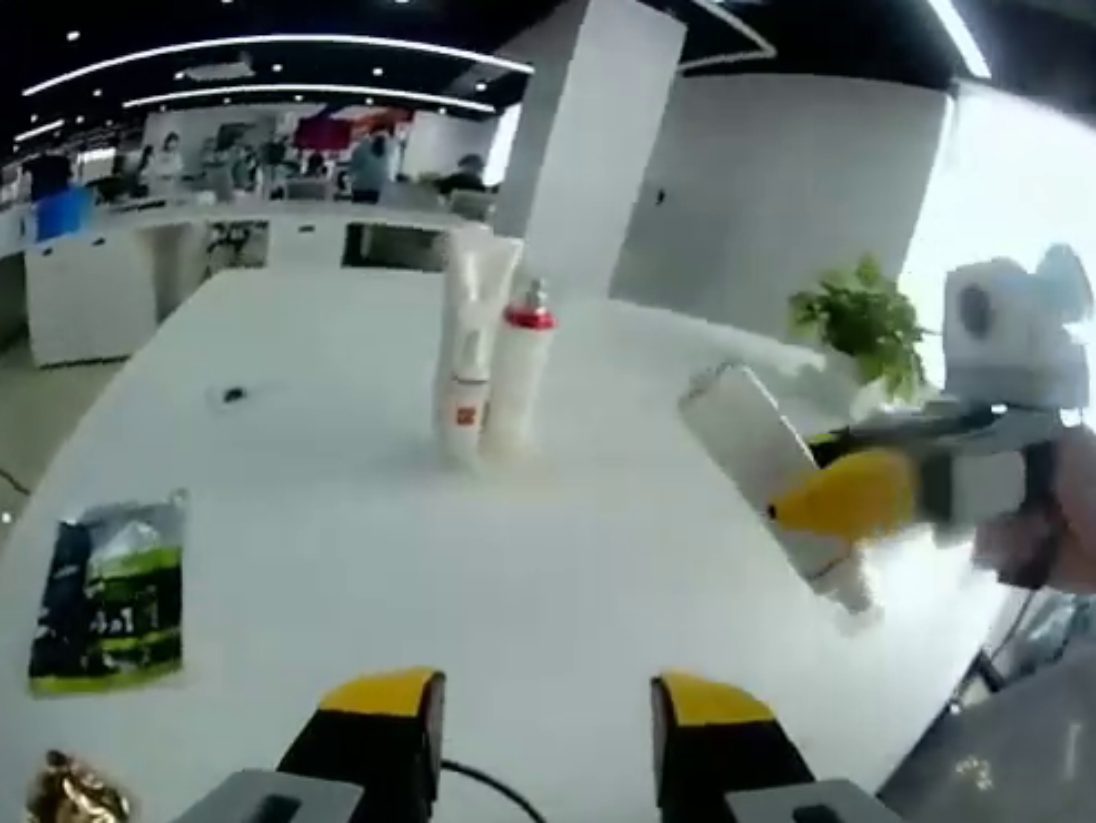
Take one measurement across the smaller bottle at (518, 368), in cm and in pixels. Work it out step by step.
Real size ≈ 15.7 cm
Edges: (501, 454), (537, 279)
Apparent size = sqrt((537 - 501)^2 + (454 - 279)^2) = 179 px
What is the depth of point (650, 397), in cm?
65.0
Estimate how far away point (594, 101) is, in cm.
207.8
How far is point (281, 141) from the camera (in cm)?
351.5
